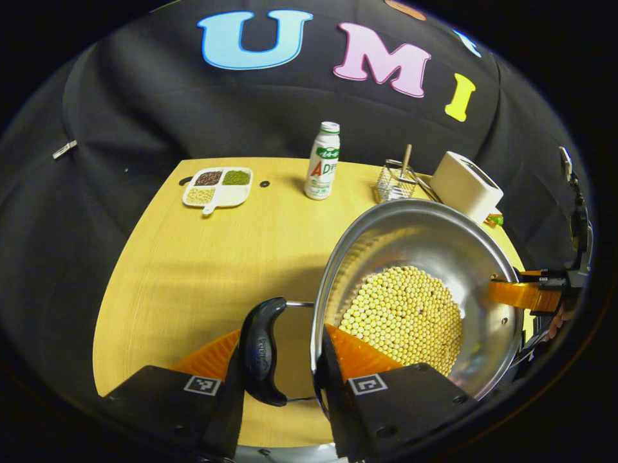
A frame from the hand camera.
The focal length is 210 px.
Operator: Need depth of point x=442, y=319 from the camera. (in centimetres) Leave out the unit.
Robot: 19.3
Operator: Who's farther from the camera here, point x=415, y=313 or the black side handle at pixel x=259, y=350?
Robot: point x=415, y=313
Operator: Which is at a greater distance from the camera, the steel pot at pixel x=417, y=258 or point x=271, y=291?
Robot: point x=271, y=291
